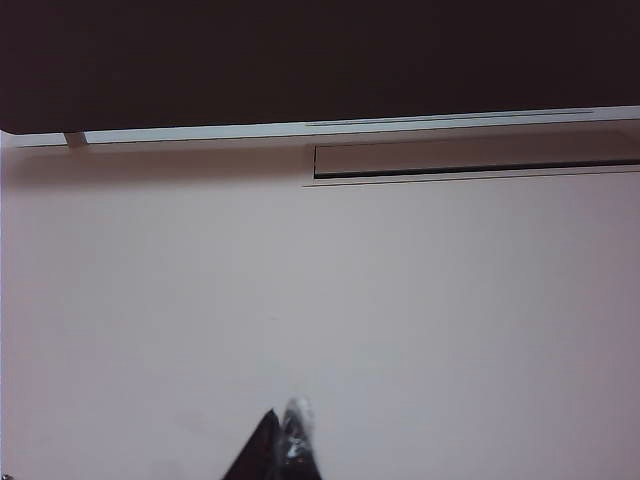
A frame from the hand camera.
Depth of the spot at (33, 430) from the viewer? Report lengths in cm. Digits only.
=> 24.9
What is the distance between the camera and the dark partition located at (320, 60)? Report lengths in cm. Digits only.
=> 54.3
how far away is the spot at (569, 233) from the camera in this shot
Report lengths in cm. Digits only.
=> 38.8
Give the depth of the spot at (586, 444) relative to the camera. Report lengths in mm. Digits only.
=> 229
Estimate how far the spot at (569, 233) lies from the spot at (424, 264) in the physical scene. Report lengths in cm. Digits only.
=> 13.4
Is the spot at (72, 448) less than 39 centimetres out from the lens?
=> yes
